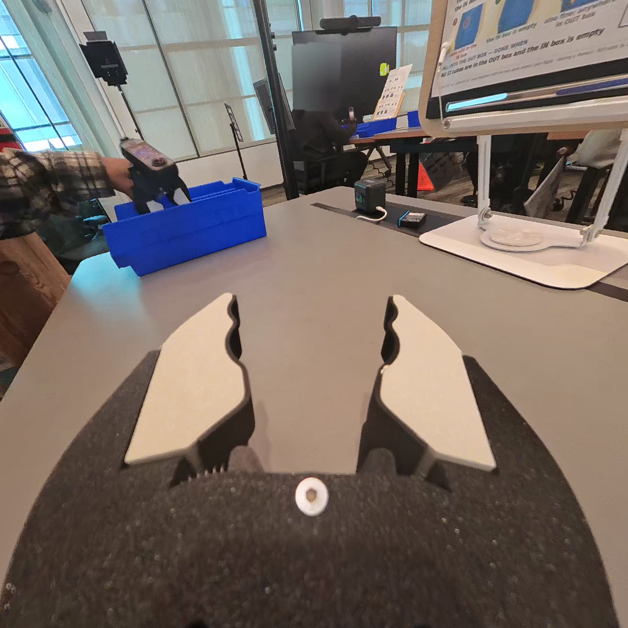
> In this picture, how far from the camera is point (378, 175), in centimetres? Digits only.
463.9
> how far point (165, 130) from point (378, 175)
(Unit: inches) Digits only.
138.7
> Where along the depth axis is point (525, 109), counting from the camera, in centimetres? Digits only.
28.2
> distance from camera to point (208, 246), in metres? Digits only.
0.529
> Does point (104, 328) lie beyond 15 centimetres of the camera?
yep
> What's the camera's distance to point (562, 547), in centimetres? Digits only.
4.7
